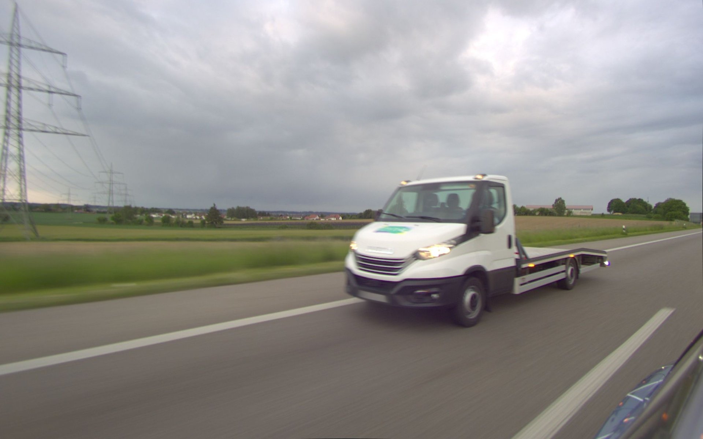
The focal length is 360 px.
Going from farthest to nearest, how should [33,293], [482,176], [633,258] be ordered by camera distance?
1. [633,258]
2. [33,293]
3. [482,176]

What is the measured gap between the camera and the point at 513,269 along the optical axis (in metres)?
5.80

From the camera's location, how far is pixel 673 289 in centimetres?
765

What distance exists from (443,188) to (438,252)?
4.89ft

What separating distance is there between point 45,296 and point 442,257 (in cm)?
698

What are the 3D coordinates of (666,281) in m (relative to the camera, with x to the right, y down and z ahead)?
(7.48, 1.49, 8.50)

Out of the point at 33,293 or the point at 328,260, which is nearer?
the point at 33,293

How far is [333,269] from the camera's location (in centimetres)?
1030

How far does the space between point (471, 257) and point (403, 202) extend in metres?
2.00

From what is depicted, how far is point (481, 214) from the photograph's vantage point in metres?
5.31

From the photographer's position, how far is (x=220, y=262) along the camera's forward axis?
10197 millimetres

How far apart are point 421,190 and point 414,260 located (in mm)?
1913

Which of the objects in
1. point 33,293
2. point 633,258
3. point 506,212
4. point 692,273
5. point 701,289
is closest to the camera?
point 506,212

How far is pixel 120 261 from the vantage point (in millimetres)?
9623

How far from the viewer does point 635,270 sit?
10469 mm

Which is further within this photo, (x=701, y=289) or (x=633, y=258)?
(x=633, y=258)

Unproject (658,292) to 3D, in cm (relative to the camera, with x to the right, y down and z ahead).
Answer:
(623, 149, 727)

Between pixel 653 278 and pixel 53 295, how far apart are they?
13164 millimetres

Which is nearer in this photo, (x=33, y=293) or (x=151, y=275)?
(x=33, y=293)

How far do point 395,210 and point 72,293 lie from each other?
636 centimetres

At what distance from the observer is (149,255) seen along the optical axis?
11.2 m

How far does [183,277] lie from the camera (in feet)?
30.3

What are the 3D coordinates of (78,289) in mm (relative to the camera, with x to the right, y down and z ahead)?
(-5298, 1419, 7188)
